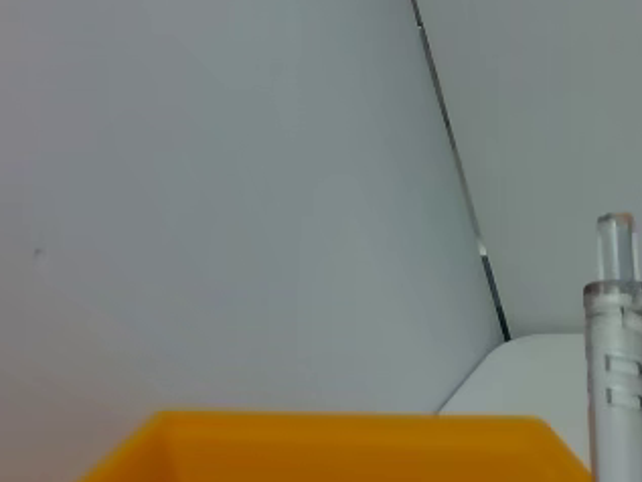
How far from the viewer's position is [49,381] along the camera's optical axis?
18.65 inches

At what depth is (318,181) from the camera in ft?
2.02

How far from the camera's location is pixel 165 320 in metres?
0.53

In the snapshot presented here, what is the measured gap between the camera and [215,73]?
0.56 meters

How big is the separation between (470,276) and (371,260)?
10.3 centimetres

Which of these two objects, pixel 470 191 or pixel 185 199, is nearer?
pixel 185 199

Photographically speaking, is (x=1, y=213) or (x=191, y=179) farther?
(x=191, y=179)

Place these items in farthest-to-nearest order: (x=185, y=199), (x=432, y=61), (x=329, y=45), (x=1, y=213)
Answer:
1. (x=432, y=61)
2. (x=329, y=45)
3. (x=185, y=199)
4. (x=1, y=213)

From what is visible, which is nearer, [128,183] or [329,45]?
[128,183]

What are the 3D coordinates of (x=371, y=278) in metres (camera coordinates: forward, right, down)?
(0.650, 0.027, 0.020)

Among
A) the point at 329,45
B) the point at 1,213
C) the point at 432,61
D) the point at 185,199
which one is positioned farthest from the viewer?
the point at 432,61

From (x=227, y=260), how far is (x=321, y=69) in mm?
121

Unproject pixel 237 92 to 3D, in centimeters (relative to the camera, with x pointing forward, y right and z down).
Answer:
(56.8, -3.8, -6.9)

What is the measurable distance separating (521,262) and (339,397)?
16.8 centimetres

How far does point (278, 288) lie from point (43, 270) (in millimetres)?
143

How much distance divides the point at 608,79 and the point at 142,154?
267 millimetres

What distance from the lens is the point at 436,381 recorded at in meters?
0.70

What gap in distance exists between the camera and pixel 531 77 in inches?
26.53

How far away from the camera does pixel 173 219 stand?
532 mm

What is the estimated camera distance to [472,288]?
0.73 meters

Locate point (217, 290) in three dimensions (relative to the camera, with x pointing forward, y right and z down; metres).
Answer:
(0.553, -0.046, 0.022)

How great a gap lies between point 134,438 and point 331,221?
0.571ft

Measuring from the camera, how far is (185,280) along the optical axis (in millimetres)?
536
